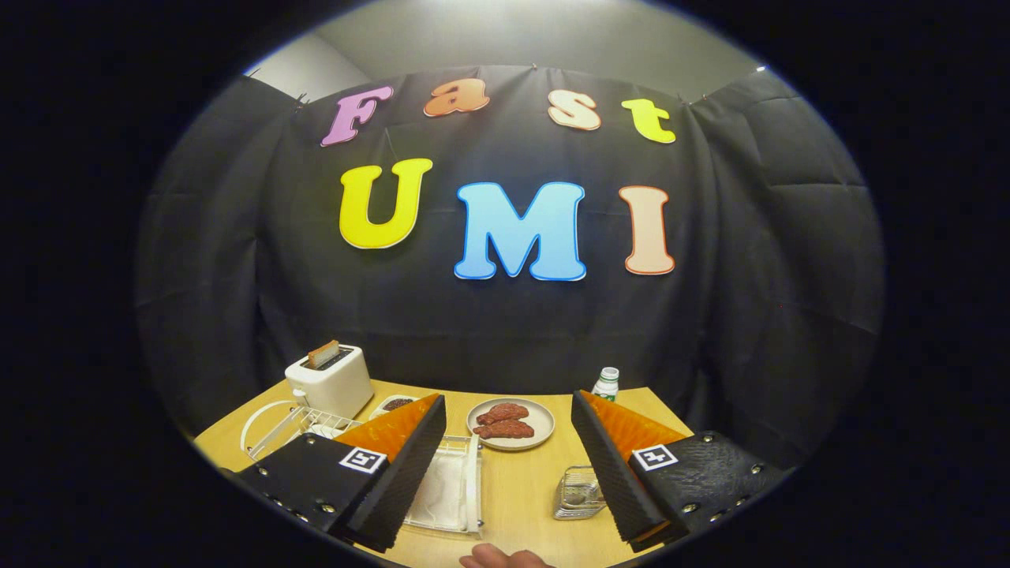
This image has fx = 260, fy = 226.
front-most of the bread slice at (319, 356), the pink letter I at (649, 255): the bread slice
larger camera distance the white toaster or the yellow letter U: the yellow letter U
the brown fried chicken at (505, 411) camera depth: 55 cm
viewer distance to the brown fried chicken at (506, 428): 48 cm
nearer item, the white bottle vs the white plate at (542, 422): the white bottle
